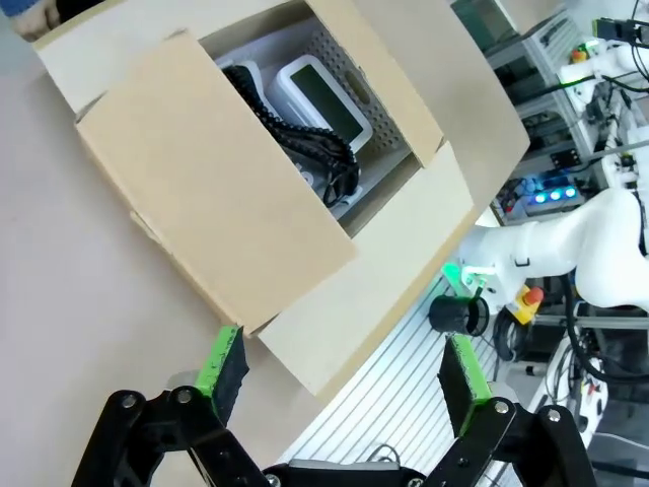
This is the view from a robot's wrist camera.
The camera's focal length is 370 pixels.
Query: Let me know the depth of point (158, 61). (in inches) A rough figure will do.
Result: Looks like 11 inches.
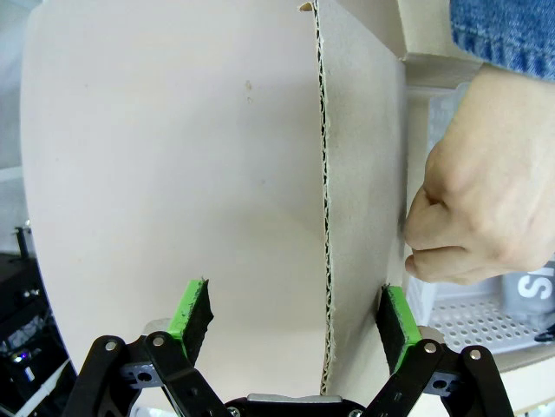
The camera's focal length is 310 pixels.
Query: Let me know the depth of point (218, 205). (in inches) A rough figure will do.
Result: Looks like 12 inches.
